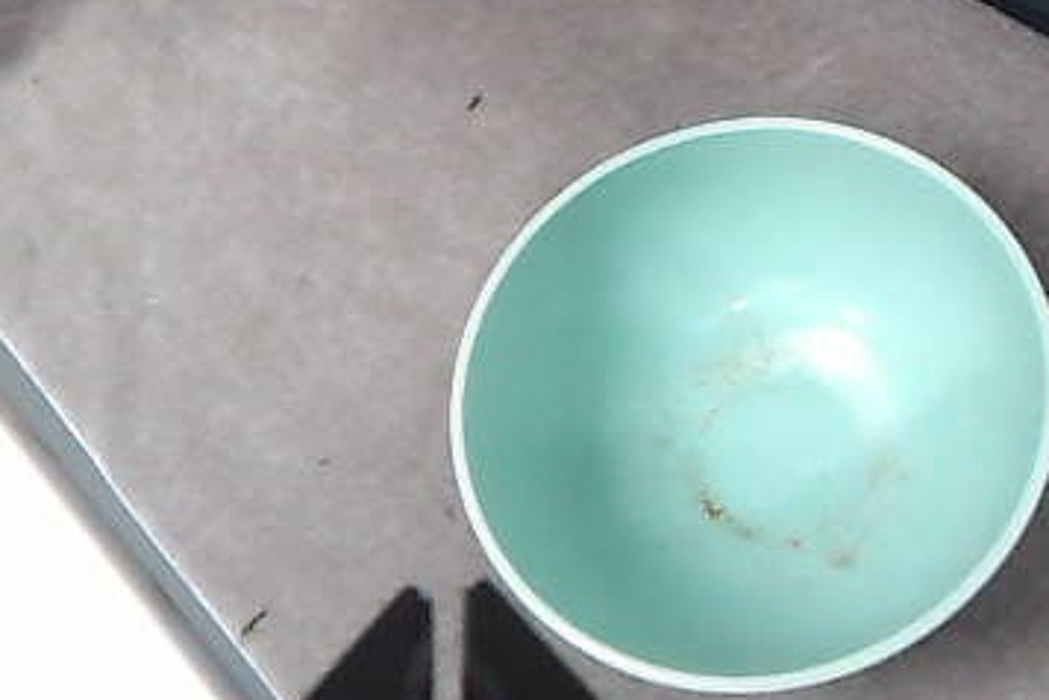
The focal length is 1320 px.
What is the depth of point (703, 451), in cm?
31.6
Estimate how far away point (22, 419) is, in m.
0.408
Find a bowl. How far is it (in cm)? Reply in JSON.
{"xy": [759, 389], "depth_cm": 31.6}
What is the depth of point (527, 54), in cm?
38.3
